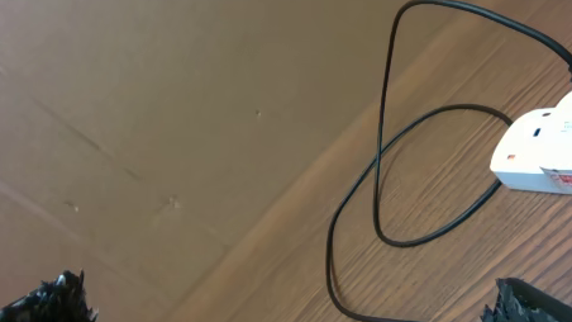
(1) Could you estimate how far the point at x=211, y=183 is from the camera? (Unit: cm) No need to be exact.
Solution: 64 centimeters
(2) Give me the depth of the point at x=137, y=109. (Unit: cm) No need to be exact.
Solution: 60 centimeters
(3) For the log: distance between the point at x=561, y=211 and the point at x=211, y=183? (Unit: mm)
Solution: 477 millimeters
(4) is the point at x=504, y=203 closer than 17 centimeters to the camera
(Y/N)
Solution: N
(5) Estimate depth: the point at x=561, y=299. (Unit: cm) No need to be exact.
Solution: 23 centimeters
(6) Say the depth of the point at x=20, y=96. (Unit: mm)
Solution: 577 millimeters
